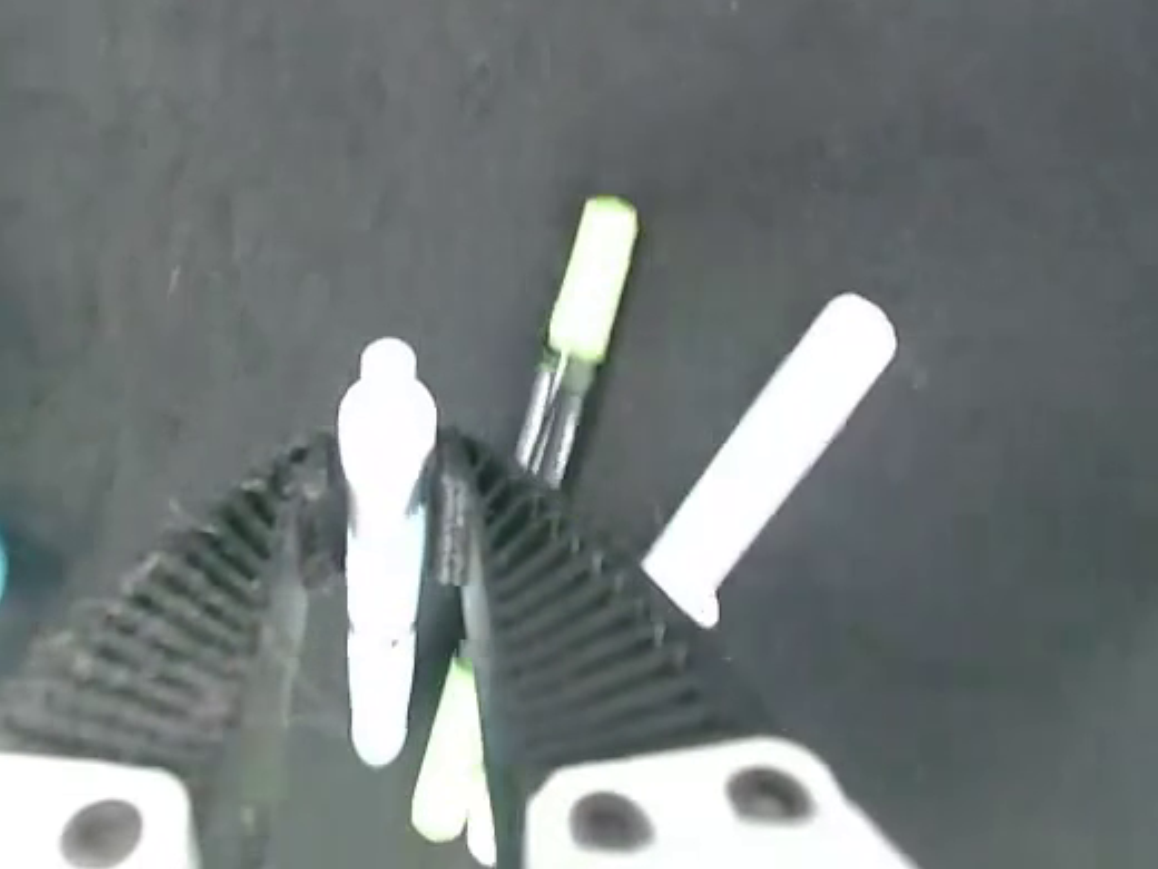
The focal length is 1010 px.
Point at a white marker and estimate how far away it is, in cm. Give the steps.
Location: (818, 386)
Endpoints: (736, 430), (804, 475)
Span in the image = √((804 − 736)² + (475 − 430)²) = 82 px
True span ≈ 1.7 cm
Depth = focal length × true span ÷ span in the image = 1010 × 1.7 ÷ 82 = 20.9 cm
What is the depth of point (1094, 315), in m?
0.187
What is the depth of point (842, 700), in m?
0.219
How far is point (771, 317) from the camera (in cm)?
18.8
